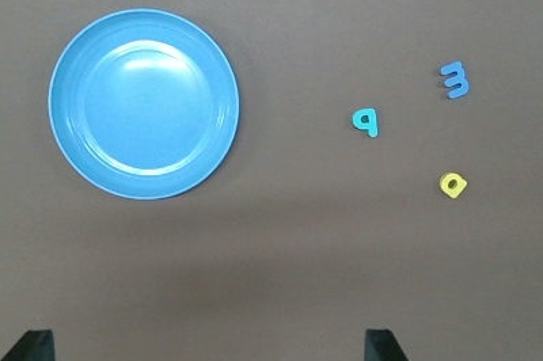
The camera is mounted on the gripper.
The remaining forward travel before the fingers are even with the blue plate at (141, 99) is 15.9 inches.
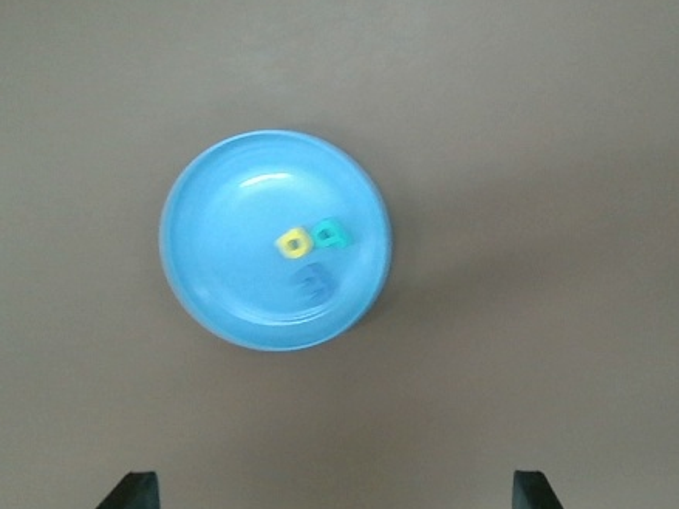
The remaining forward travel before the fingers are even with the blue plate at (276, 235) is 15.0 inches.
